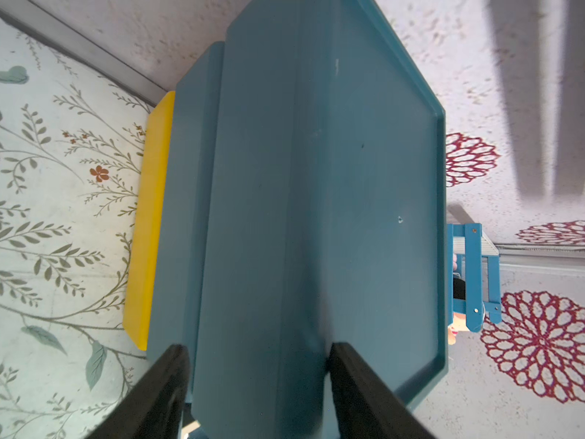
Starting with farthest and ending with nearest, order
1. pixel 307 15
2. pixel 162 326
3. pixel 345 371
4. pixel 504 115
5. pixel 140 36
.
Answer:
pixel 504 115 > pixel 140 36 > pixel 162 326 > pixel 307 15 > pixel 345 371

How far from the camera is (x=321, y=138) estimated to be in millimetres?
99

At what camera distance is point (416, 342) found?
0.176 meters

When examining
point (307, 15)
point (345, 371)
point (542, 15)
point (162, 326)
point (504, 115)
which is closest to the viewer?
point (345, 371)

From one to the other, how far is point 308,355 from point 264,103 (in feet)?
0.324

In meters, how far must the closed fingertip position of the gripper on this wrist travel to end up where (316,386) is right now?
0.021

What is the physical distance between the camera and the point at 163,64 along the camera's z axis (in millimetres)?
246

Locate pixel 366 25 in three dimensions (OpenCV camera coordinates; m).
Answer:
(0.039, -0.097, 0.135)

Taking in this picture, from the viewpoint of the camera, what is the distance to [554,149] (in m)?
0.319

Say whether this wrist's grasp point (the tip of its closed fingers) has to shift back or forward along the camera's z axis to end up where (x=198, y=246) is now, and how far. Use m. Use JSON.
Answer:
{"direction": "forward", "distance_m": 0.042}

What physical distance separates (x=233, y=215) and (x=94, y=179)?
0.602 feet

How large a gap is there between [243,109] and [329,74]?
4.4 centimetres

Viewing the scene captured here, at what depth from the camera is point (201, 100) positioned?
0.496ft

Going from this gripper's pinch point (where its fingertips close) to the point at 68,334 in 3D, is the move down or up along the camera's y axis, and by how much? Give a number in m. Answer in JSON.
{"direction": "down", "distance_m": 0.044}

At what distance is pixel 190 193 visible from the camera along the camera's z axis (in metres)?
0.149

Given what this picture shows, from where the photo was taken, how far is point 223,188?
0.409 ft

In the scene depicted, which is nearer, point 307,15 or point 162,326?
point 307,15

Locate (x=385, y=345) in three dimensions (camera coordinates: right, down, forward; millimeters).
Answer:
(50, 65, 142)

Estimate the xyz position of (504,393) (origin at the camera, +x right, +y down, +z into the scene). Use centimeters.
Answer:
(50.9, 39.5, 66.3)

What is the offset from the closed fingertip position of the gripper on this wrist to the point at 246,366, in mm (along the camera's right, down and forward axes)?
(-8, 4, 0)

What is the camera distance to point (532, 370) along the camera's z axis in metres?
0.652

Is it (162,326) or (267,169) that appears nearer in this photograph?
(267,169)

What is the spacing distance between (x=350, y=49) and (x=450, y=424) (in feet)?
2.947

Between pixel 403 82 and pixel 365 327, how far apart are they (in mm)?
147

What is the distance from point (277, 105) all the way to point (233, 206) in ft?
0.154

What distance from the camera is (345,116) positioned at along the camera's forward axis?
11.8 centimetres

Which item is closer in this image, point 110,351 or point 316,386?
point 316,386
